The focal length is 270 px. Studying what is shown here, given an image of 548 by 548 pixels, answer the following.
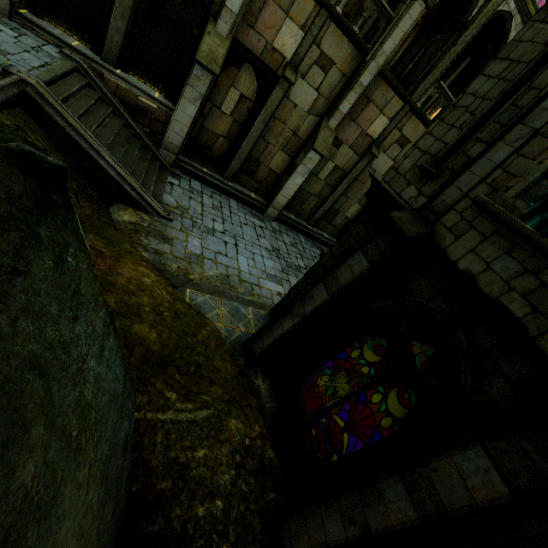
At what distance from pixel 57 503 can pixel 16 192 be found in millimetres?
1694

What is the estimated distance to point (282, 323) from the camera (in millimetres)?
6809

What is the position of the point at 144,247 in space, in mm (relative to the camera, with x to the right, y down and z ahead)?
(-3991, -830, 8430)

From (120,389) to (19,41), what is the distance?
1142 centimetres

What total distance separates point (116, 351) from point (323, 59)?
14.1m

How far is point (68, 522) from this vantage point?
66.6 inches

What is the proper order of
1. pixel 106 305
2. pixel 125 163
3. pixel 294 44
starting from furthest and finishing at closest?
pixel 294 44
pixel 125 163
pixel 106 305

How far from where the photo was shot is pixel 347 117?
13.8 metres

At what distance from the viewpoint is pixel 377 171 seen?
16.2m

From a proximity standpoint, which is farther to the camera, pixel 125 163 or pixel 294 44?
pixel 294 44

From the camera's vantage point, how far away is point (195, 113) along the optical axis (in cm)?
1150

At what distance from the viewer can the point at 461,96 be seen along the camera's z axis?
5621mm

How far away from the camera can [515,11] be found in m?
12.3

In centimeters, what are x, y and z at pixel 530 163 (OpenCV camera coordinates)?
(386, -167, 412)

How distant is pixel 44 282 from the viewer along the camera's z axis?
145 centimetres

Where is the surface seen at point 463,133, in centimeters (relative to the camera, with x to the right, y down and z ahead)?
(367, -273, 530)

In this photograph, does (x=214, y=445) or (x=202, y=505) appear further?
(x=214, y=445)

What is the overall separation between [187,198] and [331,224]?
9854mm

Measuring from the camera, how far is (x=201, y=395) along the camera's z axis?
5.56 m

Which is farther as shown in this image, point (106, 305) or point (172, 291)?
point (172, 291)

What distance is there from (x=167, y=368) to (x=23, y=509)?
434cm

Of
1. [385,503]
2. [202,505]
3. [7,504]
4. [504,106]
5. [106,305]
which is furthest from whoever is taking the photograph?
[504,106]

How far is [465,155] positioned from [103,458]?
22.8 ft
